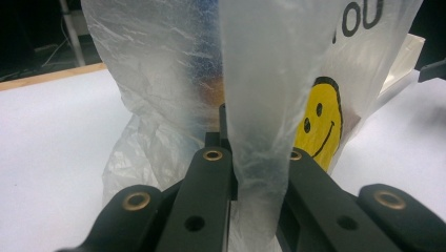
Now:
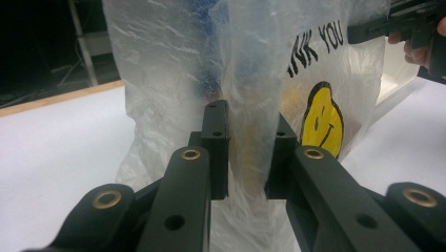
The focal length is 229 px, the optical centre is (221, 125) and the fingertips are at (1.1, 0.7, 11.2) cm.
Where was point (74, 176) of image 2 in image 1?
[56, 163]
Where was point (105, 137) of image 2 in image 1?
[89, 121]
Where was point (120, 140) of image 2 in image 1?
[105, 124]
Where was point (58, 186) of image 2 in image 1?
[38, 174]
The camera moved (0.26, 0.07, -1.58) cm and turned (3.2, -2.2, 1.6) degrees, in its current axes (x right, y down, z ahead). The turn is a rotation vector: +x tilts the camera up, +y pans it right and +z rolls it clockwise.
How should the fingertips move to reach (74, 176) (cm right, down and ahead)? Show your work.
Same point in image 1: (56, 163)
Lens distortion: small
Corrected for the turn = (56, 163) rotated by (-3.2, 2.2, -1.6) degrees = (69, 180)
Disparity in x = 69 - 74 = -5 px, too small to triangulate
Depth ~ 25.1 cm
Right of the camera ~ -16.4 cm
Down from the camera ~ 5.7 cm
From the fingertips = (right, down, depth) - fingertips = (-16.4, 5.7, 25.1) - (1.1, 0.7, 11.2) = (-17.5, 5.0, 13.9) cm
Between the fingers? no
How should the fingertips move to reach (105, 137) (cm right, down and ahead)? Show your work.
Same point in image 1: (89, 121)
Lens distortion: small
Corrected for the turn = (89, 121) rotated by (-3.2, 2.2, -1.6) degrees = (100, 137)
Disparity in x = 100 - 105 = -5 px, too small to triangulate
Depth ~ 30.7 cm
Right of the camera = (x - centre x) * depth / focal length = (105 - 221) * 30.7 / 229 = -15.6 cm
Down from the camera = (y - centre y) * depth / focal length = (137 - 125) * 30.7 / 229 = 1.6 cm
From the fingertips = (right, down, depth) - fingertips = (-15.6, 1.6, 30.7) - (1.1, 0.7, 11.2) = (-16.7, 0.9, 19.5) cm
Between the fingers? no
